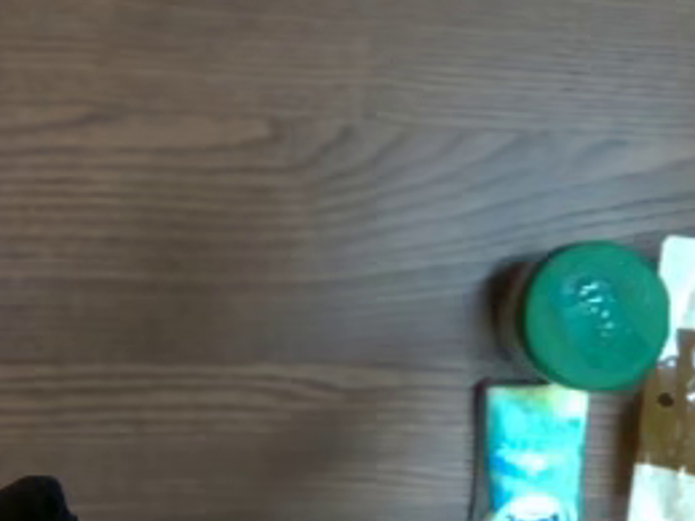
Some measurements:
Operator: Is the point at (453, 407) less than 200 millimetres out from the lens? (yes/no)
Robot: No
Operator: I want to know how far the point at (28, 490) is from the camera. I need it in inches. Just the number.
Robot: 4.0
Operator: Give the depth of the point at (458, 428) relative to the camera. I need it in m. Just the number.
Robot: 0.447
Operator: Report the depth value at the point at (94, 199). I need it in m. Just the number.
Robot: 0.461
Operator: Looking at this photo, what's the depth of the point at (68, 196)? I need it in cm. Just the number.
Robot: 46.2
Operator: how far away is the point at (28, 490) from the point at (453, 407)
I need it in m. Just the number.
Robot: 0.362
